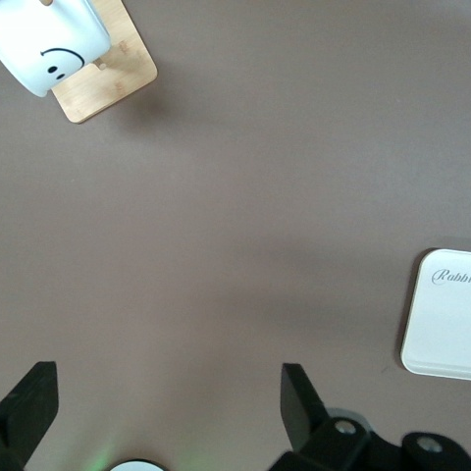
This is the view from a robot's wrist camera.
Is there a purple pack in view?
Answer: No.
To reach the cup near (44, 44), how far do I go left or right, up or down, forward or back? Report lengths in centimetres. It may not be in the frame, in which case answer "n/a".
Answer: 11.2 centimetres left, 20.8 centimetres up, 16.3 centimetres forward.
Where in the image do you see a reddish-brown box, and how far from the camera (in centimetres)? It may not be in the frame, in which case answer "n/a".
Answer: n/a
